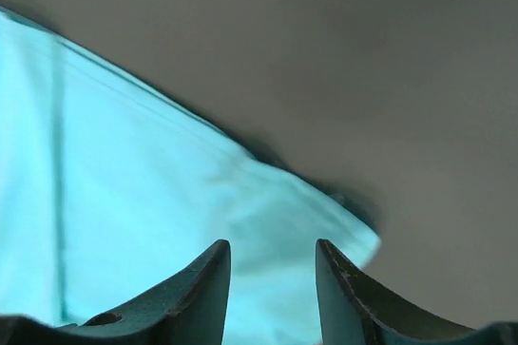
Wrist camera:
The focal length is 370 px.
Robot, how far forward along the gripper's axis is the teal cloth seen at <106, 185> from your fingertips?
Approximately 4.2 in.

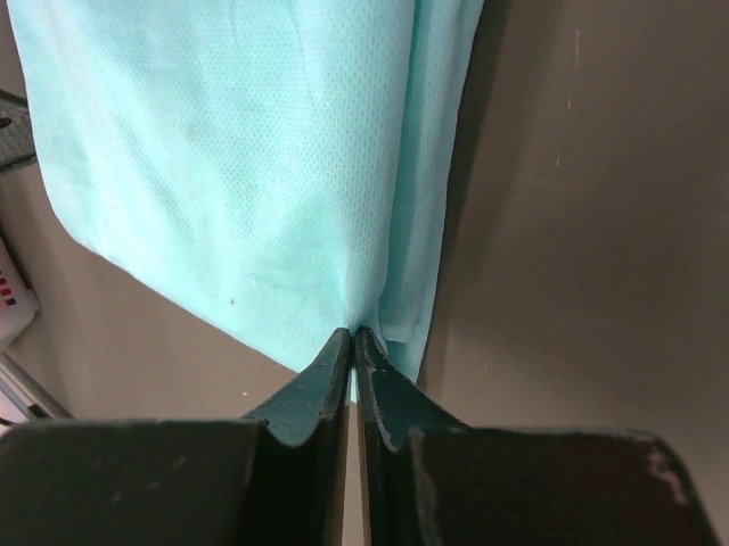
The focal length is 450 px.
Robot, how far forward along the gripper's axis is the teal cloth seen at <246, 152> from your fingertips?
Approximately 1.8 in.

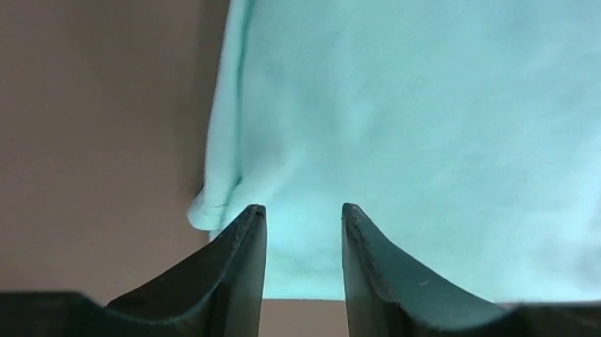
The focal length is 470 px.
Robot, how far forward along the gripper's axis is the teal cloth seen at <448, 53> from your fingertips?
Approximately 2.0 in.

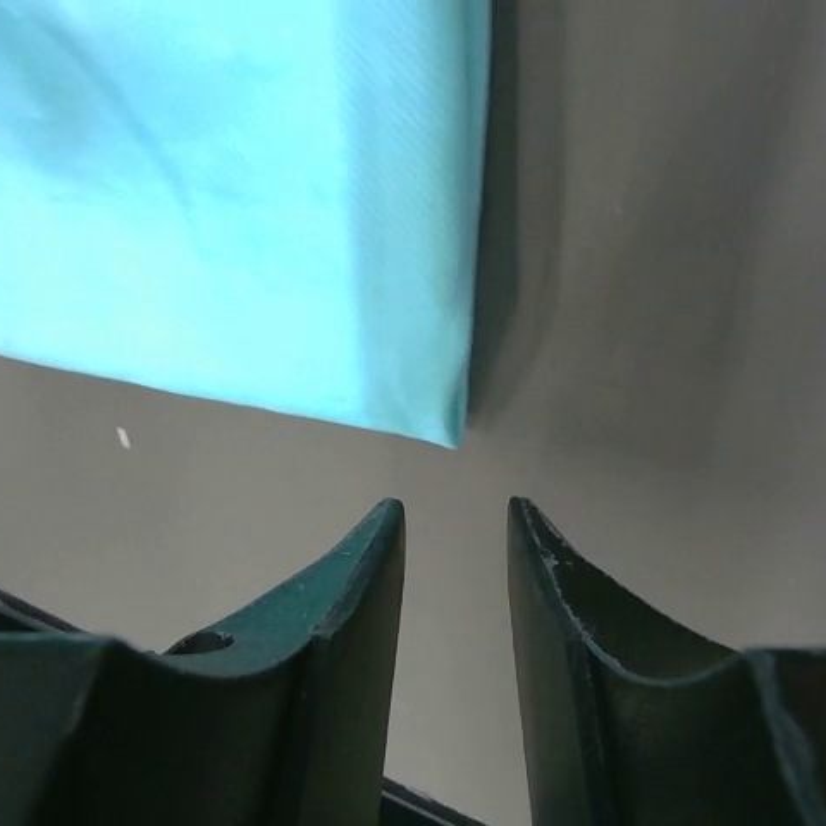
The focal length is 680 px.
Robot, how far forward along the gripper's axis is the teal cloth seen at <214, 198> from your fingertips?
Approximately 2.5 in.

